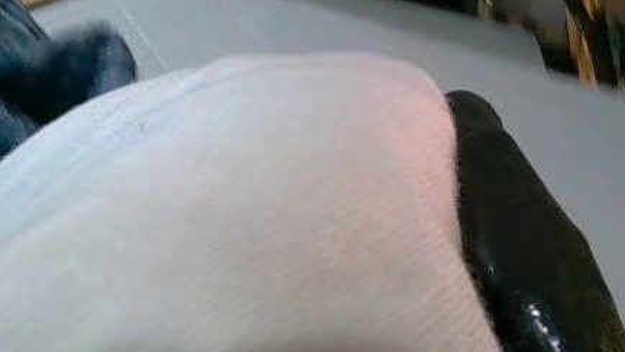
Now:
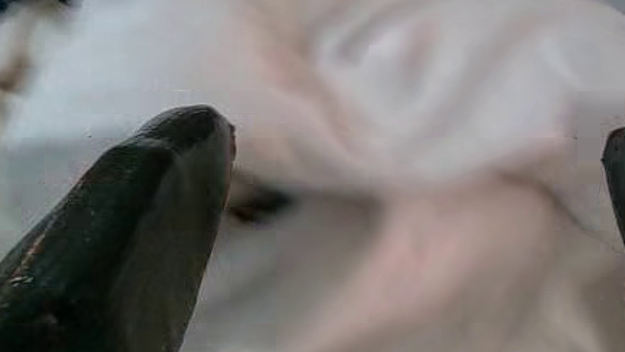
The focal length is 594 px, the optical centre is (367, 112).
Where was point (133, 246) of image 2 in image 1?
on the gripper
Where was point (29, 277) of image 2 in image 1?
on the gripper
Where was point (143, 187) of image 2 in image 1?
on the gripper
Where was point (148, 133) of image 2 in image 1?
on the gripper
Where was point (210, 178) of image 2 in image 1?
on the gripper
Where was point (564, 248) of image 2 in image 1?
out of view
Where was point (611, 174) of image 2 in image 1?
on the gripper
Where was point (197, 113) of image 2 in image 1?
on the gripper
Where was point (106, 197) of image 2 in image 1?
on the gripper
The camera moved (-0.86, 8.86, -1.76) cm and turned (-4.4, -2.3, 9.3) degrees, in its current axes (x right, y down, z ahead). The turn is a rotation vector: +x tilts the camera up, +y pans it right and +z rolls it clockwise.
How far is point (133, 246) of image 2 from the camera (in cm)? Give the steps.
Match in image 1: it moves with the camera, so can't triangulate
Estimated depth ≈ 6.6 cm
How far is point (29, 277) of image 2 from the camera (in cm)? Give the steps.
Match in image 1: it moves with the camera, so can't triangulate
Estimated depth ≈ 6.1 cm
